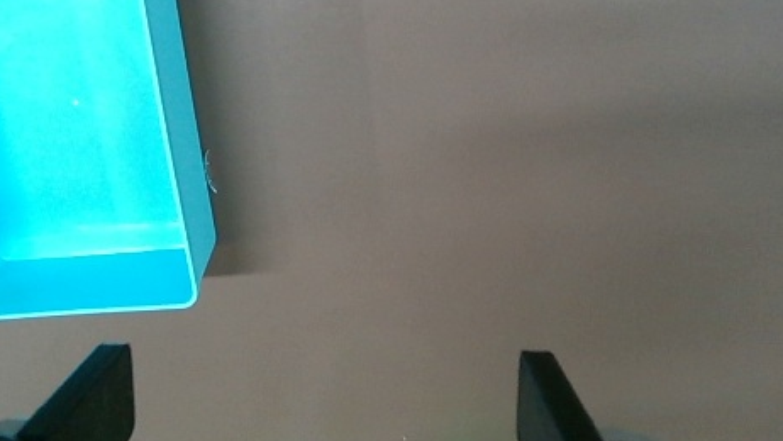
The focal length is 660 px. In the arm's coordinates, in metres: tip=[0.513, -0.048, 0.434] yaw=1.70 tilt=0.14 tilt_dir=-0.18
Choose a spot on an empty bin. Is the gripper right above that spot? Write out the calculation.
Empty bin: pixel (168, 114)
Spot straight below the gripper: (378, 100)
Gap right in the picture ≈ -0.165 m
Gap up in the picture ≈ 0.003 m
Picture right, in the arm's axes = (cos(yaw), sin(yaw)) = (cos(1.70), sin(1.70)) = (-0.129, 0.992)
Picture up, in the arm's axes = (-sin(yaw), cos(yaw)) = (-0.992, -0.129)
Move = gap right · picture right + gap up · picture up = -0.165 · (-0.129, 0.992) + 0.003 · (-0.992, -0.129) = (0.018, -0.164) m
New position = tip + move = (0.513, -0.048) + (0.018, -0.164) = (0.531, -0.212) m
Distance to move = √(0.018² + (-0.164)²) = 0.165 m
Lined up (within 0.02 m)? 0.165 ≥ 0.02, so no
